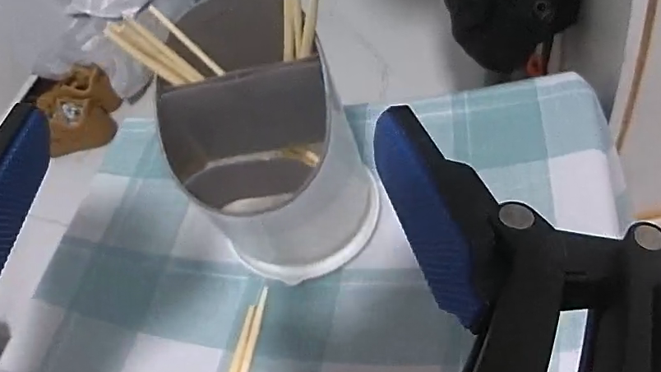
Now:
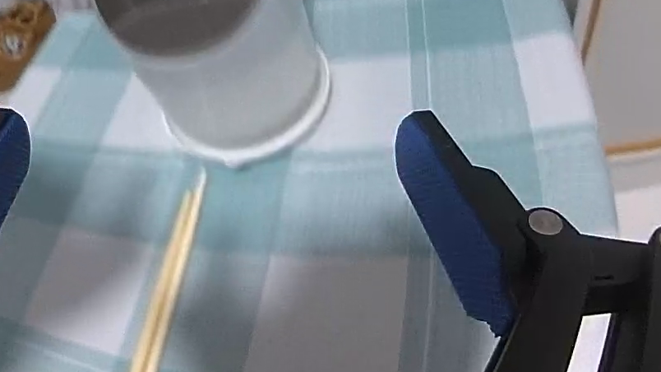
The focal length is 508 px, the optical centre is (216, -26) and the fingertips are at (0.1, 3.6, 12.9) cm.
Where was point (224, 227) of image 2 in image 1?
[283, 337]
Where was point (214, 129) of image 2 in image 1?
[276, 256]
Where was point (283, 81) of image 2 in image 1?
[337, 211]
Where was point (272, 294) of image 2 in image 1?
out of view
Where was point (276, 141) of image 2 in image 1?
[330, 260]
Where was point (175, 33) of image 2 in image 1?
[241, 189]
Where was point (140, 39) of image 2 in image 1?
[209, 196]
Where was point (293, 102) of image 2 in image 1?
[346, 227]
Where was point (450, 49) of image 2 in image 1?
[490, 166]
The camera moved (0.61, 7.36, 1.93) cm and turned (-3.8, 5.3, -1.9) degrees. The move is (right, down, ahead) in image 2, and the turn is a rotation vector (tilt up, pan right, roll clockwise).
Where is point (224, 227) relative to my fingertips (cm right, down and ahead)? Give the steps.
Match in image 1: (283, 337)
Lens distortion: too large to triangulate
Depth ≈ 26.7 cm
Right of the camera ≈ 0.5 cm
Down from the camera ≈ 14.6 cm
From the fingertips = (right, down, depth) - fingertips = (0.5, 14.6, 26.7) - (0.1, 3.6, 12.9) = (0.4, 11.0, 13.8) cm
Would the fingertips close on that exact spot? no
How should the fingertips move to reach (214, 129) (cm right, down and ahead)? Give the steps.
Match in image 1: (276, 256)
Lens distortion: too large to triangulate
Depth ≈ 28.3 cm
Right of the camera ≈ -0.1 cm
Down from the camera ≈ 8.9 cm
From the fingertips = (right, down, depth) - fingertips = (-0.1, 8.9, 28.3) - (0.1, 3.6, 12.9) = (-0.2, 5.3, 15.4) cm
Would the fingertips close on that exact spot? no
